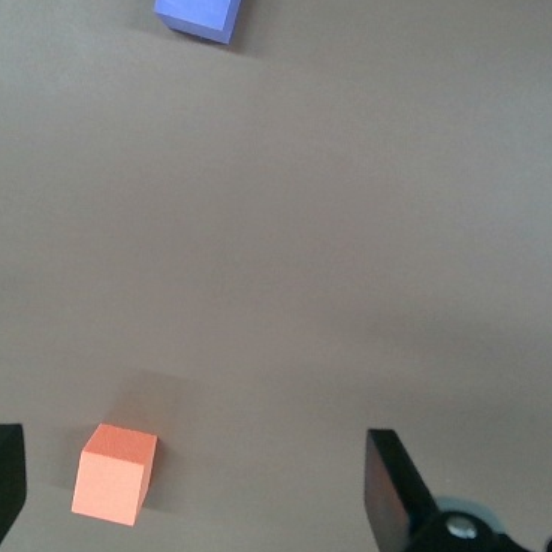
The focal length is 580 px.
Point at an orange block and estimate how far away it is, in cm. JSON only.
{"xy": [117, 457], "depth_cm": 53.7}
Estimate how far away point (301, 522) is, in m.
0.59
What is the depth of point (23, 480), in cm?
15.8
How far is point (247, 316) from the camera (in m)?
0.56
